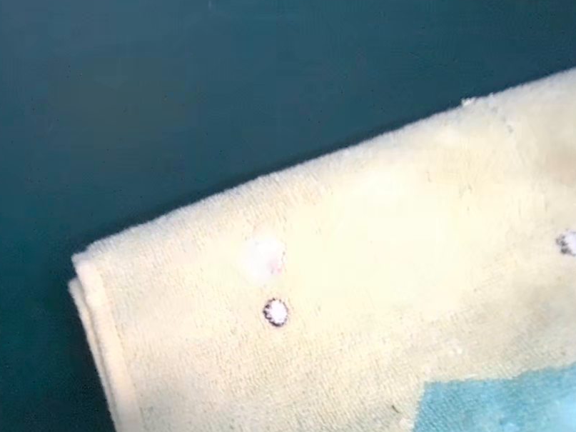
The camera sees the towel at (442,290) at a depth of 191 millimetres.
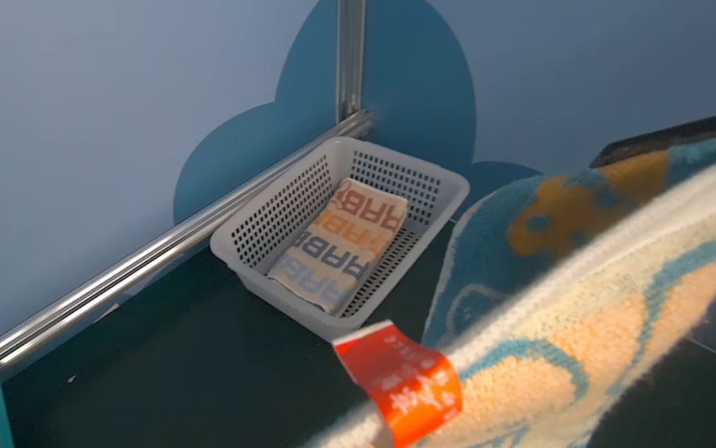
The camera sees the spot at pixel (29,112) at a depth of 435 millimetres.
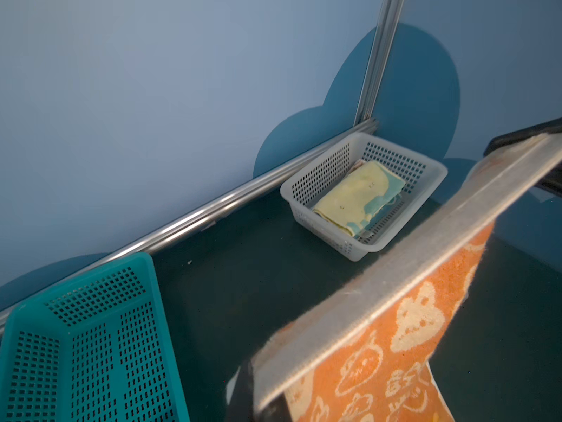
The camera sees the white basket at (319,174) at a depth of 663 millimetres.
